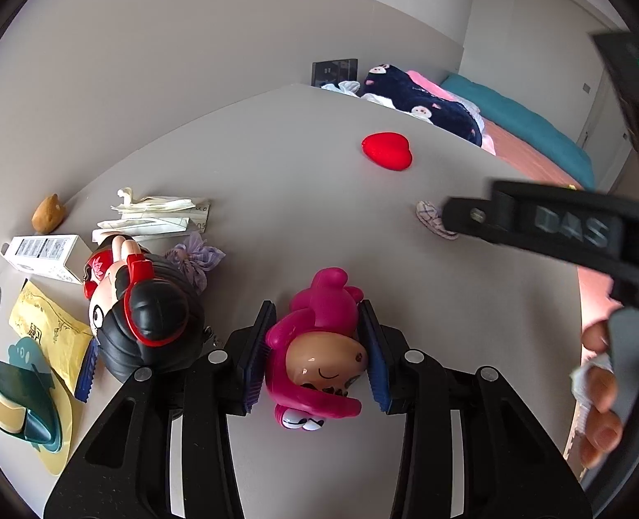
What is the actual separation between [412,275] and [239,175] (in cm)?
15.7

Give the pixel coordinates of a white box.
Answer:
(47, 257)

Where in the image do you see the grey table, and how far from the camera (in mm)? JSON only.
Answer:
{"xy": [316, 187], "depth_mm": 195}

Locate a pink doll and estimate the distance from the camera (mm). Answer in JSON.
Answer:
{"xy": [316, 360], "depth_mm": 79}

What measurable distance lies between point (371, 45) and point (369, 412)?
74.3 cm

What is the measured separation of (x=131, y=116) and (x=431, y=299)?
345 millimetres

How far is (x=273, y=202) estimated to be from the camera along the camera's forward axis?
182mm

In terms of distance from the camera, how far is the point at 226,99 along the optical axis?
0.30 meters

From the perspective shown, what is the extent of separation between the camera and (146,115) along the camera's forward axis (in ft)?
0.71

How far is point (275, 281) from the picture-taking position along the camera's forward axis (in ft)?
0.47

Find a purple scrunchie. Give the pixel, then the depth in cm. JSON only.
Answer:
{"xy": [196, 257], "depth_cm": 12.9}

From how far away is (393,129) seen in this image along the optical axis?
0.28 metres

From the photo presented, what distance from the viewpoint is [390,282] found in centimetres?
14.7

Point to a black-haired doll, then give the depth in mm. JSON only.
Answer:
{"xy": [146, 315], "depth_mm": 63}

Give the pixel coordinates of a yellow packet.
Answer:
(43, 336)

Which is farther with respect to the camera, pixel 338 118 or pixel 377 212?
pixel 338 118

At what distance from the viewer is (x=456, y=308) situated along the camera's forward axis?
0.455ft

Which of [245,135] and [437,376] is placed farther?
[245,135]

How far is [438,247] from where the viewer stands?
0.17 metres

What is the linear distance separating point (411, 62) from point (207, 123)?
0.92 meters

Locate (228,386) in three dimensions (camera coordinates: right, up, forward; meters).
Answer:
(-0.028, -0.039, 0.067)

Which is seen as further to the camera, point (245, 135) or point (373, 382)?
point (245, 135)

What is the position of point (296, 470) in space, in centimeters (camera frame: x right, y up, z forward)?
(-1.0, -9.3, 8.3)
